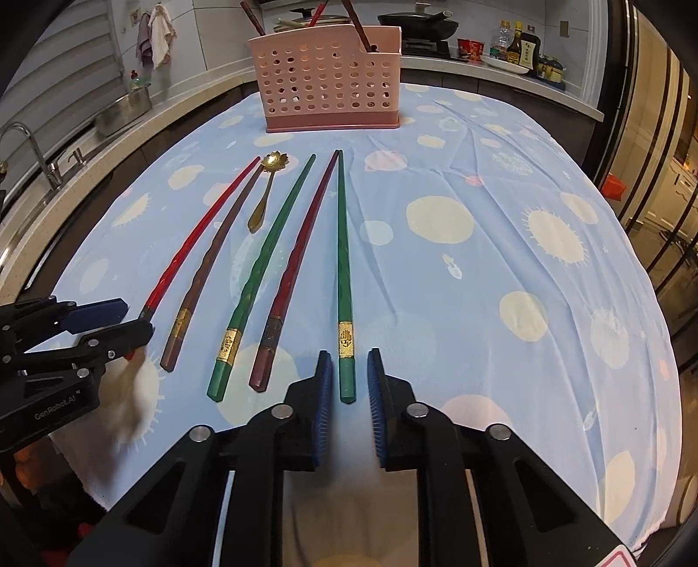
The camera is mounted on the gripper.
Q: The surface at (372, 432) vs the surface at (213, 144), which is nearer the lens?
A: surface at (372, 432)
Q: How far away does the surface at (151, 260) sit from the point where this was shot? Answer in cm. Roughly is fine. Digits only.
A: 18
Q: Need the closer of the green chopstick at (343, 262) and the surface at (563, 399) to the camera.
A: surface at (563, 399)
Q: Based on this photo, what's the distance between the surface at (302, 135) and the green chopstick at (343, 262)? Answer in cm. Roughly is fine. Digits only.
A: 23
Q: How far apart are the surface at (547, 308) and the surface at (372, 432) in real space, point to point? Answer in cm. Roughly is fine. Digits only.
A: 13
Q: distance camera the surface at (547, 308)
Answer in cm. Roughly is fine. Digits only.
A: 14
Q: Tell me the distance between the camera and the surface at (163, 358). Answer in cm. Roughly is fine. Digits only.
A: 13
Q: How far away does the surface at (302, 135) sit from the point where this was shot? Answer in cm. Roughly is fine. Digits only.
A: 29
